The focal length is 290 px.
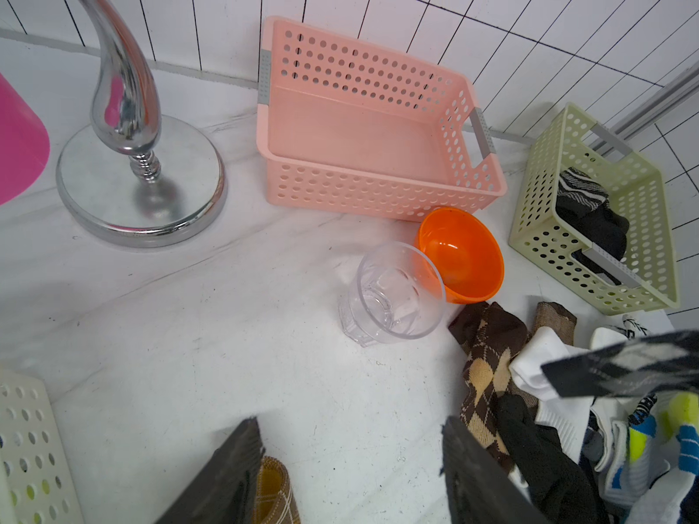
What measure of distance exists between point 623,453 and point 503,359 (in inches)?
6.52

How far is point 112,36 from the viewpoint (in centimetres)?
19.2

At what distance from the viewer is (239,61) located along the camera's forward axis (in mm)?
408

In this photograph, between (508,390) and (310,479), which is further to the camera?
(508,390)

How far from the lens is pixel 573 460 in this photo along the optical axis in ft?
1.043

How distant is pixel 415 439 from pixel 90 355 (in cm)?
29.7

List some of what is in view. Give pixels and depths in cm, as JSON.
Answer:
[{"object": "pink perforated plastic basket", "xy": [361, 191], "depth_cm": 32.9}, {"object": "tiled back wall", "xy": [542, 46], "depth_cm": 45.8}]

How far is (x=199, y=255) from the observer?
290 millimetres

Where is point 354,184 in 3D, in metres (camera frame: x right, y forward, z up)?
(0.006, 0.317, 0.078)

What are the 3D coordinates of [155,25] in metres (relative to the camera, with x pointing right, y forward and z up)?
(-0.241, 0.358, 0.276)

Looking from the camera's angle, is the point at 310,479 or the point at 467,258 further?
the point at 467,258

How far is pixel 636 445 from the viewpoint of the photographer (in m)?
0.326

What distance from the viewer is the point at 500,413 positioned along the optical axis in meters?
0.304

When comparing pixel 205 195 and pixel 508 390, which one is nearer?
pixel 205 195

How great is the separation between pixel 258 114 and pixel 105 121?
4.79 inches

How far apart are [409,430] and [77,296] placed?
0.324m

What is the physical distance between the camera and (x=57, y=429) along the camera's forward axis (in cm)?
20.7

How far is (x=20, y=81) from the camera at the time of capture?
0.293m
